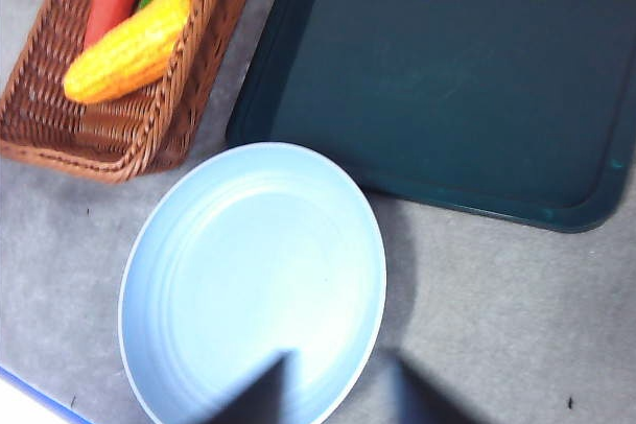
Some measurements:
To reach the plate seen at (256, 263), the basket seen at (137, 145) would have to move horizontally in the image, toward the right.
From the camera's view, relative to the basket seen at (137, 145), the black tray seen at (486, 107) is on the right.
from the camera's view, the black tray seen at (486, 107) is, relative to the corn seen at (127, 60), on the right.
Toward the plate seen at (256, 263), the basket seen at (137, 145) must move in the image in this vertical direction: down.
